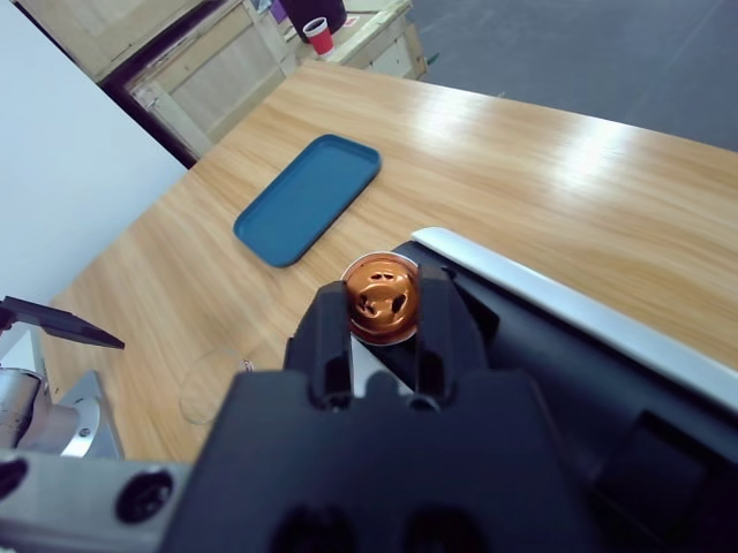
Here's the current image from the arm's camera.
Input: From the camera's point of view, which is nearer: the point at (277, 73) or the orange capsule @ (383, 296)?
Output: the orange capsule @ (383, 296)
Input: Camera distance of the point at (600, 128)? Roughly is fine.
Output: 16 in
Input: farther from camera: the point at (635, 331) or the point at (430, 17)?
Output: the point at (430, 17)
